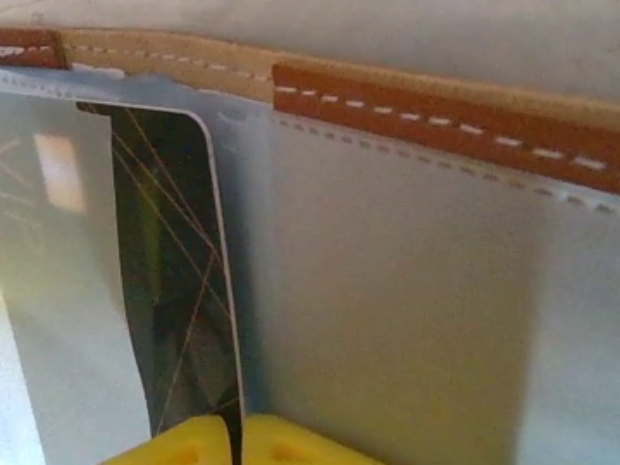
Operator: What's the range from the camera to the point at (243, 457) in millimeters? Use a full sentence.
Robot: Relative to the camera, the point at (243, 457) sits at a depth of 77 millimetres.
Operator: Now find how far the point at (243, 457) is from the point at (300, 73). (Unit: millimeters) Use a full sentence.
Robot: The real-world distance between the point at (300, 73) and the point at (243, 457) is approximately 44 millimetres.
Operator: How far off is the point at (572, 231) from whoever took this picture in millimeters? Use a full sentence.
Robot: The distance from the camera to the point at (572, 231) is 64 millimetres.
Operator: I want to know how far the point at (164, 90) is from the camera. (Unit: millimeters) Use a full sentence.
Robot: The z-distance from the camera to the point at (164, 90) is 83 millimetres.
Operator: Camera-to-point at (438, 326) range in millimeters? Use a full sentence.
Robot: In camera coordinates, the point at (438, 326) has a depth of 74 millimetres.
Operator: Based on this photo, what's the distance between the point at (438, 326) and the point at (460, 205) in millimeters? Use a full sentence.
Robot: The segment joining the point at (438, 326) and the point at (460, 205) has a length of 14 millimetres.
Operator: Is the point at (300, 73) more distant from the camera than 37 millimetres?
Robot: Yes.
